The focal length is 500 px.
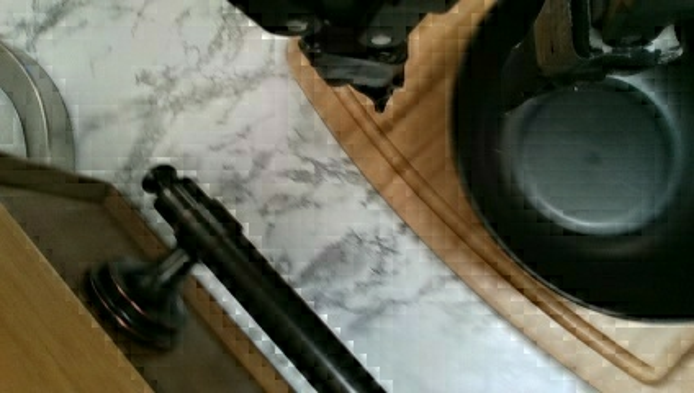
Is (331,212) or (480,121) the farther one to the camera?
(331,212)

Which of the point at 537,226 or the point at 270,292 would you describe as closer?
the point at 270,292

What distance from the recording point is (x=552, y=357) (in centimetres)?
28.5

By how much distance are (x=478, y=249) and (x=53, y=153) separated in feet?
0.896

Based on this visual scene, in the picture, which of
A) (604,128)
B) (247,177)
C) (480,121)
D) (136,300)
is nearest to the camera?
(136,300)

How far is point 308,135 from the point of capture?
1.053 ft

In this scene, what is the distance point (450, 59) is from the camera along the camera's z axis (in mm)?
301

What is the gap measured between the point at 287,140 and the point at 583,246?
18.5 centimetres

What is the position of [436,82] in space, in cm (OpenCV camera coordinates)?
(4.8, -6.4, 30.0)

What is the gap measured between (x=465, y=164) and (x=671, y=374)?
16.1cm

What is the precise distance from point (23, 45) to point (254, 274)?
26.7cm

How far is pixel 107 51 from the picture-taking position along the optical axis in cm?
34.7

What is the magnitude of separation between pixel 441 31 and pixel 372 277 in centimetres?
15.3

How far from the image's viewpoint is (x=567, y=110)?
0.947 feet

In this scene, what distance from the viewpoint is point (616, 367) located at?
0.267 metres

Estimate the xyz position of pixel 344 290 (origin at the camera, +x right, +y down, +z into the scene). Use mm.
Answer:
(-6, 60, 305)

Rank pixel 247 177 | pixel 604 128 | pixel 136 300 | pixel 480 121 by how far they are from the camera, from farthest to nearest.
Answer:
1. pixel 247 177
2. pixel 604 128
3. pixel 480 121
4. pixel 136 300

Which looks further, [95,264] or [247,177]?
[247,177]

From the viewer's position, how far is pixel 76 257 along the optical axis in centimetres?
23.5

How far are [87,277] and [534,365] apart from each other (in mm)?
236

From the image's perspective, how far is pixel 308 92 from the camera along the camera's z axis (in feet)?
1.002

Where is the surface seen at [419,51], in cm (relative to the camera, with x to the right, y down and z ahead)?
(3.9, -8.4, 30.3)

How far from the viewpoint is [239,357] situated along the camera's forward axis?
291mm
